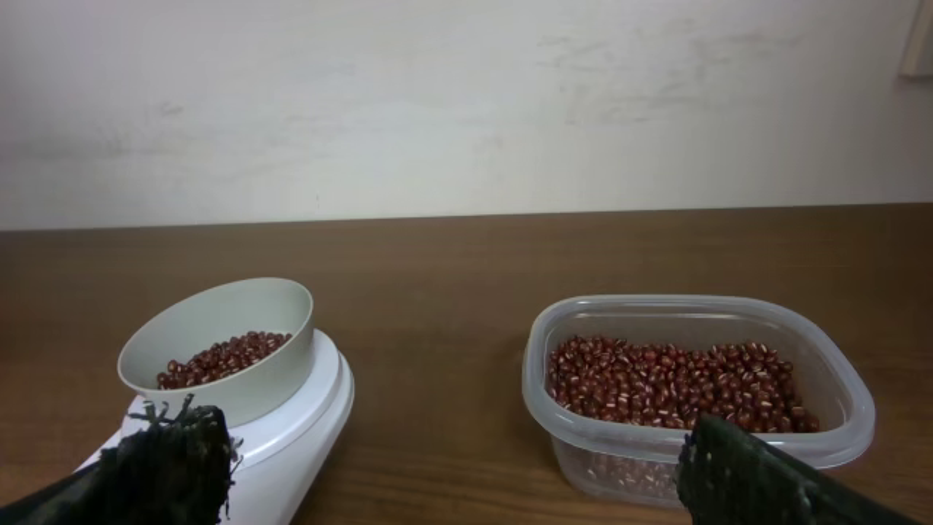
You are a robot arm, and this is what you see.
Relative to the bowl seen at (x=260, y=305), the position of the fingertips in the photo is lower.
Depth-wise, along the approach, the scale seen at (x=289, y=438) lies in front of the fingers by 14.4 centimeters.
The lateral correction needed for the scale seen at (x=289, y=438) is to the left.
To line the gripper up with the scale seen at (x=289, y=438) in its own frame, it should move 10.6 centimeters left and 14.6 centimeters down.
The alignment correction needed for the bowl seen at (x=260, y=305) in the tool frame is 15.7 centimeters left and 11.0 centimeters down.
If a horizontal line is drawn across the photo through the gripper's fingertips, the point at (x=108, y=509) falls below it.
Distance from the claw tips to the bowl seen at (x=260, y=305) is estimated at 31.0 centimeters.
